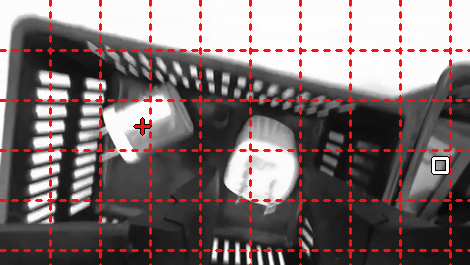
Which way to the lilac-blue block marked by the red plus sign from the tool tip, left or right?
Left.
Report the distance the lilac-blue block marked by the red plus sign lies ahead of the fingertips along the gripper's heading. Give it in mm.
17 mm.
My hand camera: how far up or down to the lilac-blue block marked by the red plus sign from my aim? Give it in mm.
Up 18 mm.
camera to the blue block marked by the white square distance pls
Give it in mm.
158 mm.
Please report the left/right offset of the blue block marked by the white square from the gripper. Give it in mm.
Right 126 mm.
